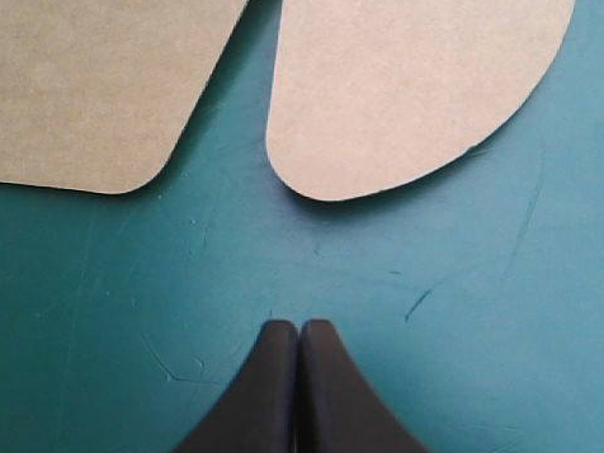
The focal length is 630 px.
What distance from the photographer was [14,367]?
20.4 centimetres

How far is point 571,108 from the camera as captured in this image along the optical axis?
0.199 metres

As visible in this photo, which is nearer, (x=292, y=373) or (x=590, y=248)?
(x=292, y=373)

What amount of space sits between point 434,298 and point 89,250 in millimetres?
114

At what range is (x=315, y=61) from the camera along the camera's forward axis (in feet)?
0.681

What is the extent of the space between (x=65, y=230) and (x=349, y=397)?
5.96 inches

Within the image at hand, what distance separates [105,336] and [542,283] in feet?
0.448

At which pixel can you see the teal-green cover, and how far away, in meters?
(39, 345), 0.205 meters

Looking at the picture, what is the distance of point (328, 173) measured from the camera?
19.8cm

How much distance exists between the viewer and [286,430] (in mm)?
84

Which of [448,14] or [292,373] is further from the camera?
[448,14]

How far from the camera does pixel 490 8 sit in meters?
0.204

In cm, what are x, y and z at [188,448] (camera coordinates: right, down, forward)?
(-1.4, 2.7, 7.7)

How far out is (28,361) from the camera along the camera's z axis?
0.204 metres

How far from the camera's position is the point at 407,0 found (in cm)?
20.8

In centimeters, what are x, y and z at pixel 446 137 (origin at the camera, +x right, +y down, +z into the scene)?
(4.5, -2.8, 19.6)

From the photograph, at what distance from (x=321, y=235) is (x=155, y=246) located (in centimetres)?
5.5
